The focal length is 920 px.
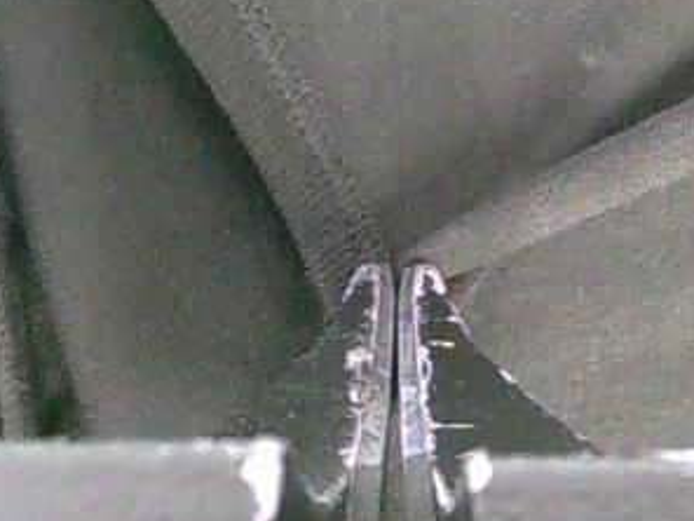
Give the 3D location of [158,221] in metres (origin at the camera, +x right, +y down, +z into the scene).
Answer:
(-0.031, -0.007, 0.156)

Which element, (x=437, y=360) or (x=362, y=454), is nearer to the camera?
(x=362, y=454)

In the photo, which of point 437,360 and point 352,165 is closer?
point 437,360

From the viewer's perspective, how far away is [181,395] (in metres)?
0.164

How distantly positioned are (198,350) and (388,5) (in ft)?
0.222

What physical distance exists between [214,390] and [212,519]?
0.133 metres

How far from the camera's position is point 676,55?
15.6 centimetres

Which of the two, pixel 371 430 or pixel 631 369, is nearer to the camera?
pixel 371 430

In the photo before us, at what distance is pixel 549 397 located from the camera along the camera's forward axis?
175 millimetres

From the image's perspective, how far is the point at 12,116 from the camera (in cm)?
15.0

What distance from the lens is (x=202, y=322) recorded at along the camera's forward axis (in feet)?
0.531

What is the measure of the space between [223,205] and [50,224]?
0.093ft

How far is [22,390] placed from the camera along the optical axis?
0.520ft

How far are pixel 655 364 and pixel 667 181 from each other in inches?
1.49

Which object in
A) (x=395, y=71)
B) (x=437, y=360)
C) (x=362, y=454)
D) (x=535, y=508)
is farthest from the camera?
(x=395, y=71)

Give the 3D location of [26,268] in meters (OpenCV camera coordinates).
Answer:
(-0.053, 0.001, 0.157)

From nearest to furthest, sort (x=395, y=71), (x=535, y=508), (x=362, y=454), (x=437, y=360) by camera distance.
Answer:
(x=535, y=508)
(x=362, y=454)
(x=437, y=360)
(x=395, y=71)

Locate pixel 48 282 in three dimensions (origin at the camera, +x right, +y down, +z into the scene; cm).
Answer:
(-4.9, 0.3, 15.6)

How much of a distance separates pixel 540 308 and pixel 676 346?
0.029 meters

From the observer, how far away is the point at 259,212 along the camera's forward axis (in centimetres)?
15.8

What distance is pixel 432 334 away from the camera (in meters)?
0.111

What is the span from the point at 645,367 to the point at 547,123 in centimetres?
5.3

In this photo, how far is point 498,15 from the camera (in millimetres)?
152
